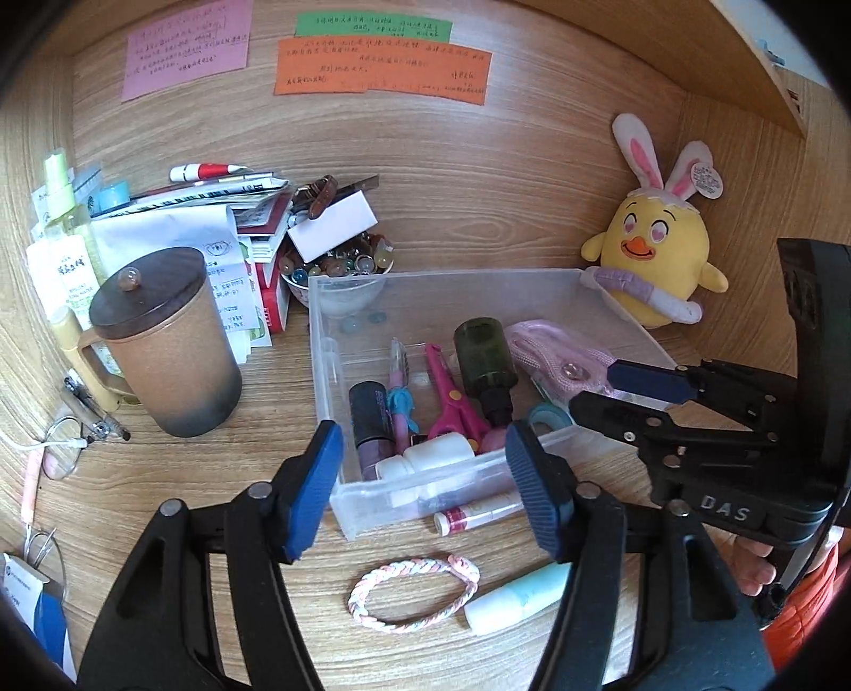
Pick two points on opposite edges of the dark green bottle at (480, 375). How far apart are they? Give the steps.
True span ≈ 3.9 cm
Edges: (462, 380), (514, 367)
Span in pixels = sqrt((514 - 462)^2 + (380 - 367)^2) = 54 px
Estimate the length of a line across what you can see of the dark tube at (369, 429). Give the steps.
True span ≈ 2.5 cm
Edges: (353, 433), (392, 426)
Span in pixels = sqrt((392 - 353)^2 + (433 - 426)^2) = 40 px
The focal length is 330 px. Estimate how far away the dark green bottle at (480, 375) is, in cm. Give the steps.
Distance = focal length * true span / span in pixels = 330 * 3.9 / 54 = 23.8 cm
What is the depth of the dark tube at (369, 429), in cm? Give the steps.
Distance = focal length * true span / span in pixels = 330 * 2.5 / 40 = 20.6 cm
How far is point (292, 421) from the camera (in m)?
0.218
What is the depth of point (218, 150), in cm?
22.8
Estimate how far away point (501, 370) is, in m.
0.228
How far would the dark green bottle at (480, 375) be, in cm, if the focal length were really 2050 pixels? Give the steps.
Distance = focal length * true span / span in pixels = 2050 * 3.9 / 54 = 148.1 cm
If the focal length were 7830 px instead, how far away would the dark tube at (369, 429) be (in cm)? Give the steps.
Distance = focal length * true span / span in pixels = 7830 * 2.5 / 40 = 489.4 cm
